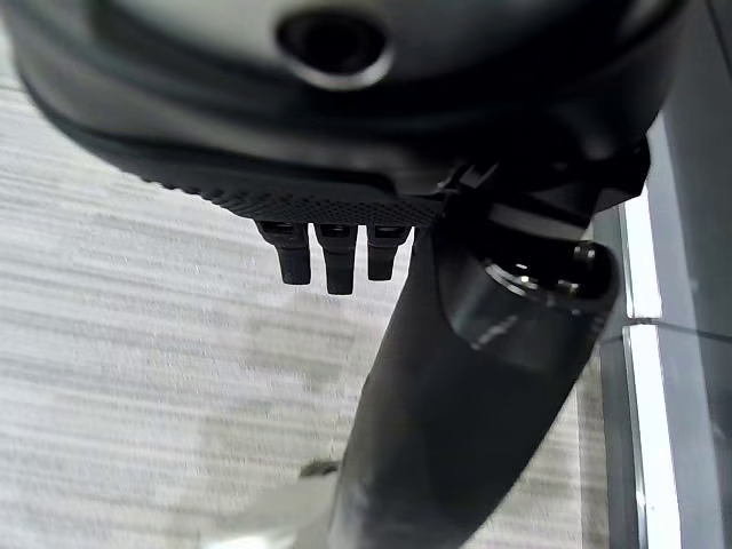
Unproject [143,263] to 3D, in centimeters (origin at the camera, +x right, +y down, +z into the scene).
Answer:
(-38.7, -3.9, 56.4)

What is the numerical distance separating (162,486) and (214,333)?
217 millimetres

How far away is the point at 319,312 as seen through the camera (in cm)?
57.8

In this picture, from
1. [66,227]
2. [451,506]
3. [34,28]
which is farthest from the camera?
[66,227]

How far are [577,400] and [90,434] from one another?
2.433 feet

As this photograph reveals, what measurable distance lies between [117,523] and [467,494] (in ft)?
1.981

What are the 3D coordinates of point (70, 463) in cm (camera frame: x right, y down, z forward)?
(-42.3, 24.0, 46.6)

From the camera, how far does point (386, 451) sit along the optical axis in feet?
0.230

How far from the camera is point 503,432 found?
0.194 ft

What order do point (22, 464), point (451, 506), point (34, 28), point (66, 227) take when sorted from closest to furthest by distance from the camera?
point (34, 28)
point (451, 506)
point (22, 464)
point (66, 227)

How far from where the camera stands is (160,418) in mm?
500

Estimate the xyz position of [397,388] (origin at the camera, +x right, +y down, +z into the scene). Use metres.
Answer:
(0.003, 0.019, 0.066)

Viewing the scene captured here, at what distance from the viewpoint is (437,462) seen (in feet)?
0.210

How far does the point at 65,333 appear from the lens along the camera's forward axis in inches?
20.12

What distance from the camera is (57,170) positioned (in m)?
0.581

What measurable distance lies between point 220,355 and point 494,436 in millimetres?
556

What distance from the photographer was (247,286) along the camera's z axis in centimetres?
57.5

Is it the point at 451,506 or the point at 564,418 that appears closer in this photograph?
the point at 451,506

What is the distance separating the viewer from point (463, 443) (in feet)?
0.201

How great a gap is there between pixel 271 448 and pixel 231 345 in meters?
0.167

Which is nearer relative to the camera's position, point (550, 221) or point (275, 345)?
point (550, 221)

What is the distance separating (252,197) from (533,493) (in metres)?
0.634
